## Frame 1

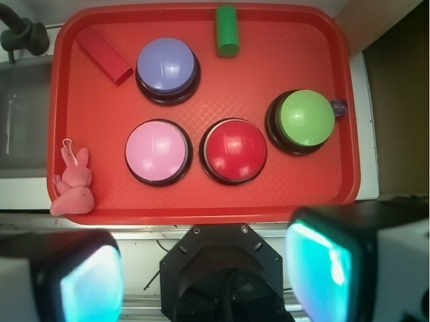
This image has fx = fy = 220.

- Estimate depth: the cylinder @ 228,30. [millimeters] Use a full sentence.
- The z-distance from the camera to the cylinder @ 228,30 is 293 millimeters.
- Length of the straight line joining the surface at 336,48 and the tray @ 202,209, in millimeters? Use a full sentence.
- Measured in 3D, the distance from the surface at 336,48 to the tray @ 202,209 is 298 millimeters.
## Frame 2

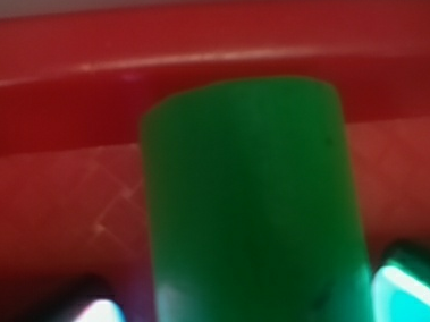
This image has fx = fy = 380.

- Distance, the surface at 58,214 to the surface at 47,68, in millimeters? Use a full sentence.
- The distance of the surface at 58,214 from the surface at 47,68 is about 31 millimeters.
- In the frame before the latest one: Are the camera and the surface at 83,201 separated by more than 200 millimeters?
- Yes
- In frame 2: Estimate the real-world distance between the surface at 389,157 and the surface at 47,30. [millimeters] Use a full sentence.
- The actual distance between the surface at 389,157 and the surface at 47,30 is close to 65 millimeters.
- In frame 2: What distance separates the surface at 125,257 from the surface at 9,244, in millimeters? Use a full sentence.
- A string stretched from the surface at 125,257 to the surface at 9,244 would measure 23 millimeters.
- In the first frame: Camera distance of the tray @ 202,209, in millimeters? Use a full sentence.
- The estimated depth of the tray @ 202,209 from the camera is 298 millimeters.
